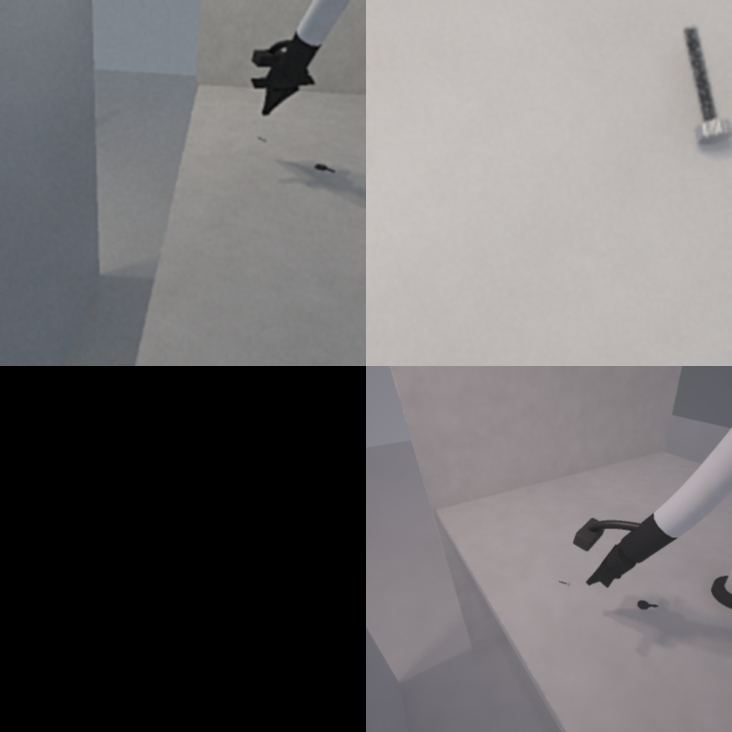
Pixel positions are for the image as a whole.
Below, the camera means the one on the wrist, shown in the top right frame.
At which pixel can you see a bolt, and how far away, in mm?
[711, 121], 192 mm

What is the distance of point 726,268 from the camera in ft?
0.62

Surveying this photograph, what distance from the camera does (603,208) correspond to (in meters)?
0.19

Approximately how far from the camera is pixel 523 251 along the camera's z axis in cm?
18.6

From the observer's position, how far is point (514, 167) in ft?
0.63

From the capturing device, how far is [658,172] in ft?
0.64
